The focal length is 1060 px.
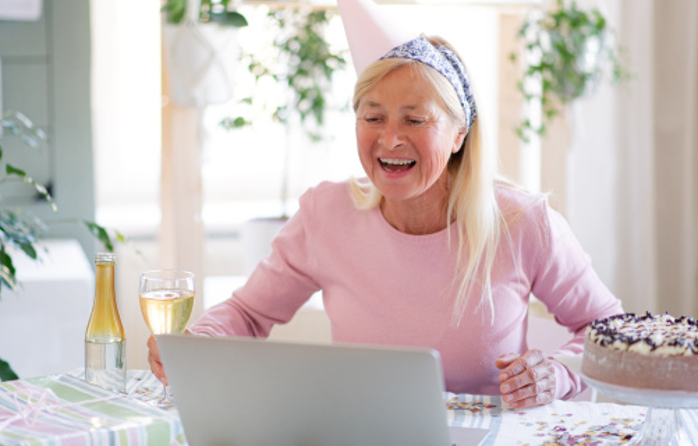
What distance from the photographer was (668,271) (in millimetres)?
3593

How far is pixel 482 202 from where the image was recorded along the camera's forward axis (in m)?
1.87

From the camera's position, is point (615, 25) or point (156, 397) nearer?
point (156, 397)

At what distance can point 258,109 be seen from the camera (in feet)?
11.6

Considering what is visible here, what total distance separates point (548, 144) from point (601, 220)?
1.24ft

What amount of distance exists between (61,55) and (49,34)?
7 cm

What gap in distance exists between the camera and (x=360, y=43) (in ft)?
6.01

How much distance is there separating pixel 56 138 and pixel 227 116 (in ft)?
1.81

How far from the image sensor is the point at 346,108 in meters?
3.25

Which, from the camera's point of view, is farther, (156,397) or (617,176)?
(617,176)

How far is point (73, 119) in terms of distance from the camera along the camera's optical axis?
9.95 ft

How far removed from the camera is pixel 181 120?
3010 mm

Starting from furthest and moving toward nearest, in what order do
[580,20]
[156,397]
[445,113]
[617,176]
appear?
[617,176] > [580,20] > [445,113] > [156,397]

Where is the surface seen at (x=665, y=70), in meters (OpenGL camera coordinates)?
(1.05, 0.51, -3.53)

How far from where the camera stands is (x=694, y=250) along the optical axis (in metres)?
3.50

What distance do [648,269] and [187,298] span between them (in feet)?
7.55

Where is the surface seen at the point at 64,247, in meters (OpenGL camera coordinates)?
(-0.79, -0.07, -2.95)

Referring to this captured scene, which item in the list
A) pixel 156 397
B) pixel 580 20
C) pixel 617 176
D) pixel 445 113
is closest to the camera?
pixel 156 397

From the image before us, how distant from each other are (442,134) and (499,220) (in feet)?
0.66

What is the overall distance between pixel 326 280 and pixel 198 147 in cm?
117

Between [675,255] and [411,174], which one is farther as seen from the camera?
[675,255]

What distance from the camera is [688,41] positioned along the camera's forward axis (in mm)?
3432

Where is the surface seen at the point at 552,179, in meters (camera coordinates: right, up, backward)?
(0.62, 0.13, -3.25)
